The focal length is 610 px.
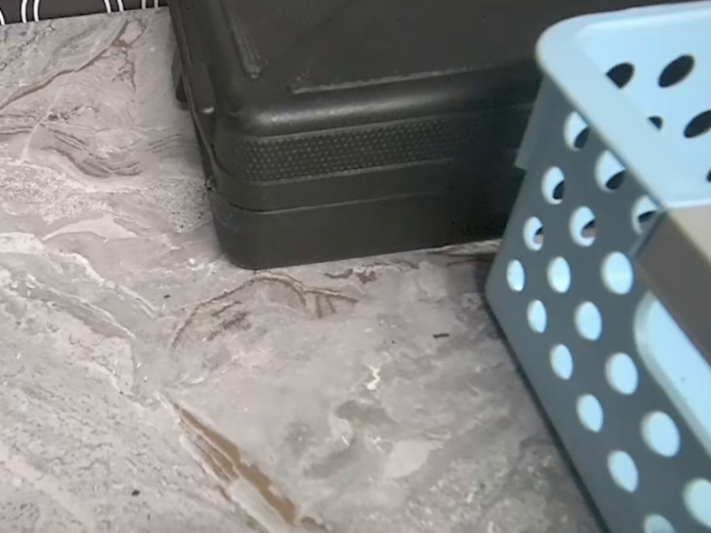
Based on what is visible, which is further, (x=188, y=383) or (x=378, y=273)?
(x=378, y=273)

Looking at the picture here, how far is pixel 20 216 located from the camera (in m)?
0.226

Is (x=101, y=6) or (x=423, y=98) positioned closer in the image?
(x=423, y=98)

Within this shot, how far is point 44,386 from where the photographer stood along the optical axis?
17.5 centimetres

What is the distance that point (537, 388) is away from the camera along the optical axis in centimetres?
20.0

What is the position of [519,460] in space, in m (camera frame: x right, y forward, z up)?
(0.043, 0.191, -0.052)

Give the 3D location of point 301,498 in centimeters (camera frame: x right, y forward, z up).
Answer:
(-1.5, 16.8, -6.0)

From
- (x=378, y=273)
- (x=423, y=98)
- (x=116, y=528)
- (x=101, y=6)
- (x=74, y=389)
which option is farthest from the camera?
(x=101, y=6)

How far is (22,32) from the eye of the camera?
330 millimetres

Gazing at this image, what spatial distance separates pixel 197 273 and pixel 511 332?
0.104 meters

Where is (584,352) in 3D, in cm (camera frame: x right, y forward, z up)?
(5.3, 17.7, -2.1)

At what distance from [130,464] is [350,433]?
0.066 m

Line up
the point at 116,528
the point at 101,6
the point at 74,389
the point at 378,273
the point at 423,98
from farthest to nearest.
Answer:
the point at 101,6
the point at 378,273
the point at 423,98
the point at 74,389
the point at 116,528

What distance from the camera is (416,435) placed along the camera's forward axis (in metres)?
0.190

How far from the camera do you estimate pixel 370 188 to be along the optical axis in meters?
0.206

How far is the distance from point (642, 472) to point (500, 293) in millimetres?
66

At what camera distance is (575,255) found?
0.177 metres

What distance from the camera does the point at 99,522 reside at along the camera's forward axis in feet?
0.490

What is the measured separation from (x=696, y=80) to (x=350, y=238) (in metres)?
0.094

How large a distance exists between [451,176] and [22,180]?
17.2cm

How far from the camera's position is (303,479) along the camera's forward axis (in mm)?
172

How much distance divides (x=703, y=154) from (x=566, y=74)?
75 millimetres

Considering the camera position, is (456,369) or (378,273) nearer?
(456,369)
